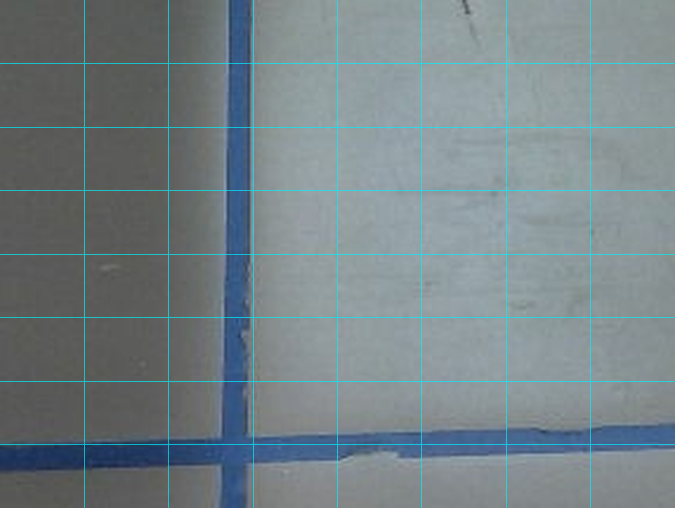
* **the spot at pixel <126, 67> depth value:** 48 cm
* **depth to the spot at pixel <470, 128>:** 48 cm
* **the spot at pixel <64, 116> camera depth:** 47 cm
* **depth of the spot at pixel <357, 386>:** 45 cm
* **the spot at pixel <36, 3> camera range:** 48 cm
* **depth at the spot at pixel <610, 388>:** 45 cm
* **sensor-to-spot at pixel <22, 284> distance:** 45 cm
